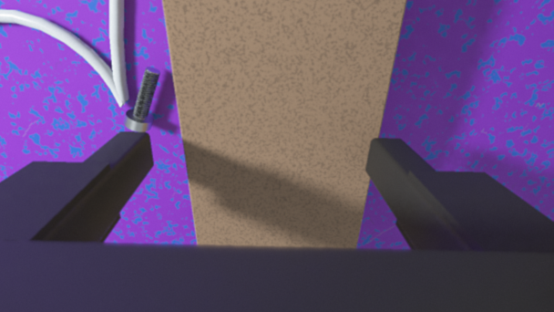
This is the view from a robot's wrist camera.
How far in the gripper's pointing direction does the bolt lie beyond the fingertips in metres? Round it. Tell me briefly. 0.04 m more.
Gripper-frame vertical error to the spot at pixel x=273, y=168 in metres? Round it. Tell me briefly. Estimate: 0.01 m down.
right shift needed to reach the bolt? No
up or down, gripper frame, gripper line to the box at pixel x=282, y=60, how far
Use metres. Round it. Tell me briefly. Looks like 0.04 m up.
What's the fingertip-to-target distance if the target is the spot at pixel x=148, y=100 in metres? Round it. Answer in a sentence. That's about 0.07 m.
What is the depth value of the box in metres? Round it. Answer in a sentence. The camera is 0.10 m from the box.
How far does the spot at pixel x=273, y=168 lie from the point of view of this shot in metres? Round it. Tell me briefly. Looks like 0.13 m.
